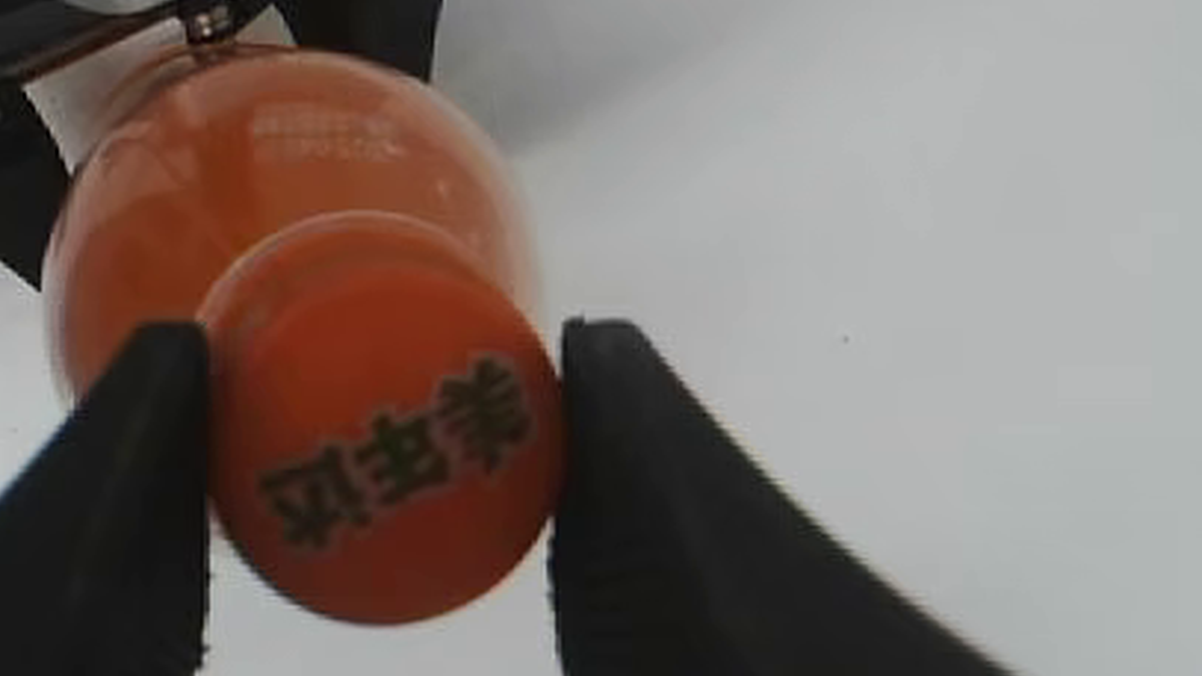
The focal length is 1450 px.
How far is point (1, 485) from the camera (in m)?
0.34
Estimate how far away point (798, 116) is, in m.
0.36
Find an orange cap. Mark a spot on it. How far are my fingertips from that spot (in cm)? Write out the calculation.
Where the fingertips would meet: at (391, 444), depth: about 12.1 cm
Orange cap: at (385, 391), depth: about 10.9 cm
Forward = object depth - fingertip depth = 10.9 - 12.1 = -1.2 cm
Right of the fingertips: about 0.0 cm
Down from the fingertips: about -0.7 cm
Straight-line distance = sqrt(forward^2 + right^2 + down^2) = sqrt((-1.2)^2 + 0.0^2 + (-0.7)^2) = 1.4 cm
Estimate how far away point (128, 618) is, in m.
0.09
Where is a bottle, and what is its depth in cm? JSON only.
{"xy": [320, 290], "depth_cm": 11.1}
